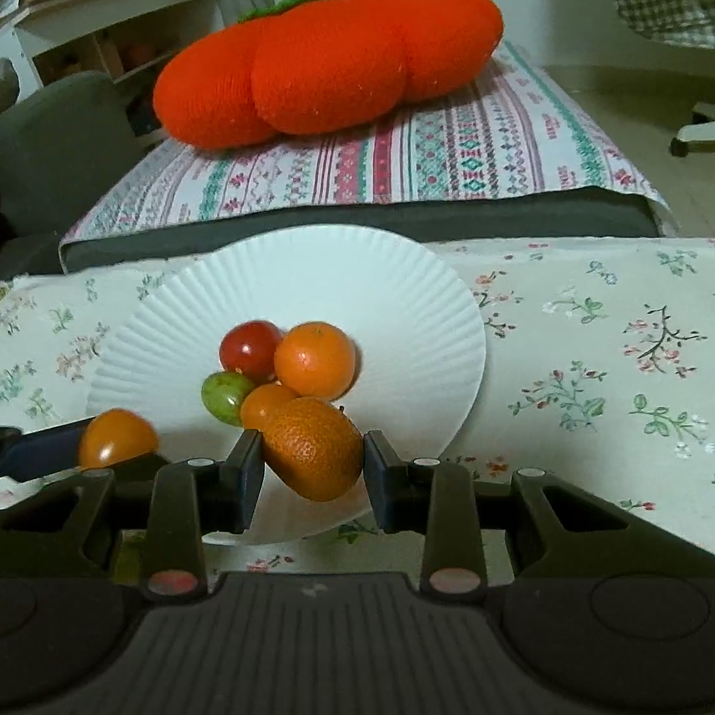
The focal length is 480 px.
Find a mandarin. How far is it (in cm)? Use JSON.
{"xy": [315, 449], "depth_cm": 13.1}
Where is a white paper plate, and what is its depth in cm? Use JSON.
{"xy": [381, 287], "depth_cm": 27.5}
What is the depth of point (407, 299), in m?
0.261
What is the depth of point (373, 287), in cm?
27.9
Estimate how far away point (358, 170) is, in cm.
35.4
